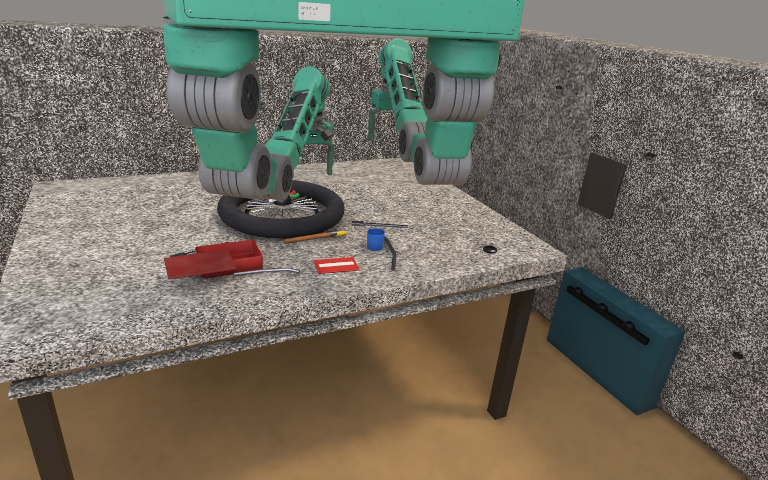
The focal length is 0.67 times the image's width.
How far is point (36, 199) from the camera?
191.4 centimetres

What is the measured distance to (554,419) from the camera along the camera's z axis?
86.91 inches

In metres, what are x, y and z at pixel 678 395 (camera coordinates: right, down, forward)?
(1.254, 0.662, 2.202)

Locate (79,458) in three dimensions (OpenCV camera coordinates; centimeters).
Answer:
(-109.2, 78.4, 185.4)

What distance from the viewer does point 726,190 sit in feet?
6.286

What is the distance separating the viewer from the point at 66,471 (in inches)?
54.79

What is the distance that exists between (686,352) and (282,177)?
74.74 inches

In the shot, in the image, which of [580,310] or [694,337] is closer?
[694,337]

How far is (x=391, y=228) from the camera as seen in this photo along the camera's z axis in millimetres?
1918

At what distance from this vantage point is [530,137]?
9.232 feet

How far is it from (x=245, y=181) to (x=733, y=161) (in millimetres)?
1804

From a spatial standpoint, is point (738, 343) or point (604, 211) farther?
point (604, 211)

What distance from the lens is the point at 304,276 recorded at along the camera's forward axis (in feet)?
5.093

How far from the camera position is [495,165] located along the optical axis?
3.115 m

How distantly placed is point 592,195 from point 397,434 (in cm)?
141.7

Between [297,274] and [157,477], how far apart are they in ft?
3.062

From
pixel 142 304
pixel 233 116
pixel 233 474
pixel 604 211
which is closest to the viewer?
pixel 233 116

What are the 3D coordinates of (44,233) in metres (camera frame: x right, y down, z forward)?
(-1.101, -0.021, 1.676)

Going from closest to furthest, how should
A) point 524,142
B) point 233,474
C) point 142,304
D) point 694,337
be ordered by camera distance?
1. point 142,304
2. point 233,474
3. point 694,337
4. point 524,142

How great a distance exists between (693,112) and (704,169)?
224mm

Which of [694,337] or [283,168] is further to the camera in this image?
[694,337]

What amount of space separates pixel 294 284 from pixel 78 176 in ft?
5.464

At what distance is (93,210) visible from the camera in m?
1.864
